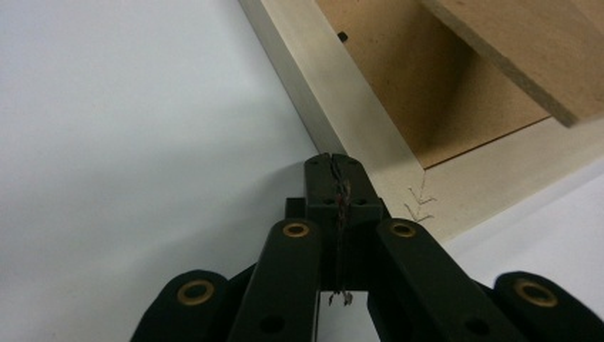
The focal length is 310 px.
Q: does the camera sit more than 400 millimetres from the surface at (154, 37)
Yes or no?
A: No
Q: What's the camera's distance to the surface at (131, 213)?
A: Roughly 125 millimetres
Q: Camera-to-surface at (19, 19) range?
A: Roughly 146 millimetres
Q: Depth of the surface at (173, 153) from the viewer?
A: Roughly 137 millimetres
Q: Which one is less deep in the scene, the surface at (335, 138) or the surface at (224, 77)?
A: The surface at (335, 138)
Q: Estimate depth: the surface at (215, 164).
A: Roughly 140 millimetres
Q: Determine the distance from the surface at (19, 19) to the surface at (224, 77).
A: Roughly 99 millimetres
